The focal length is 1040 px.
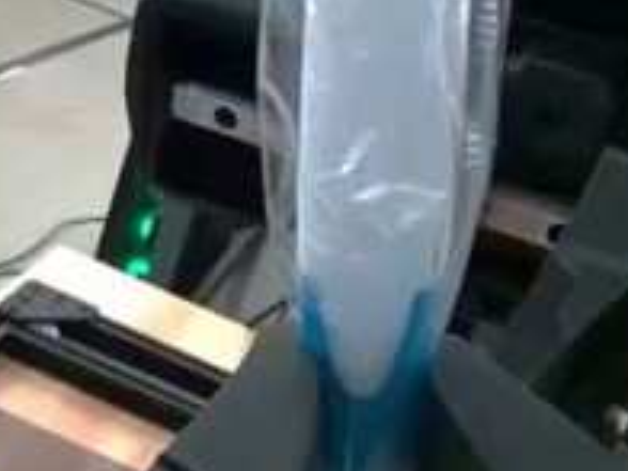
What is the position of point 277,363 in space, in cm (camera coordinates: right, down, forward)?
(-0.4, 1.2, 9.8)

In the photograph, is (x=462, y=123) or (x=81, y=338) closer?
(x=462, y=123)

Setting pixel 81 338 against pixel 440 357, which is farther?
pixel 81 338

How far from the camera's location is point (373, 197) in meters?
0.087

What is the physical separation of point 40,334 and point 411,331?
2.273 ft

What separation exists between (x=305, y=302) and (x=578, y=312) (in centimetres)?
10.8

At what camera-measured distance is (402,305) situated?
0.091 m

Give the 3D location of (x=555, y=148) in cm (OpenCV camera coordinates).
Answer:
(5.1, -1.8, 22.3)

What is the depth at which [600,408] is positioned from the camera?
0.209m

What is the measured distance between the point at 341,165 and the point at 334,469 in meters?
0.030

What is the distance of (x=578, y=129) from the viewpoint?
22.1 cm

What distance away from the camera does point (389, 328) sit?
3.63 inches

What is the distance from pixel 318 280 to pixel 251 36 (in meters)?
0.147

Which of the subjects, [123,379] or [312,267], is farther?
[123,379]

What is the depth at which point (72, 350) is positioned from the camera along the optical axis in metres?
0.747

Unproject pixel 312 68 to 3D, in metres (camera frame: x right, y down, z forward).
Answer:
(0.000, -0.014, 0.086)

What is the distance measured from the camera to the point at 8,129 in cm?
351.9

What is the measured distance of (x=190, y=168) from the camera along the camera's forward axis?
0.252m

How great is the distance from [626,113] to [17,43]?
4.419m

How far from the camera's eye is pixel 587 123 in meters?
0.220

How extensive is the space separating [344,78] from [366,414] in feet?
0.104
